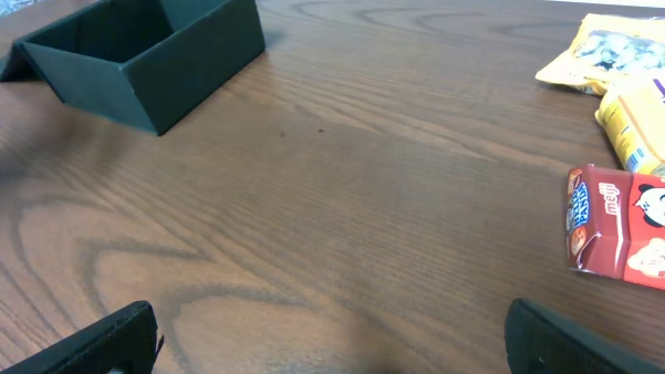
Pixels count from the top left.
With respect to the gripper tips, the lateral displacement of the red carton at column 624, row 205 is 17.2 centimeters right.
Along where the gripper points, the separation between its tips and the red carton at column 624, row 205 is 11.5 centimeters.
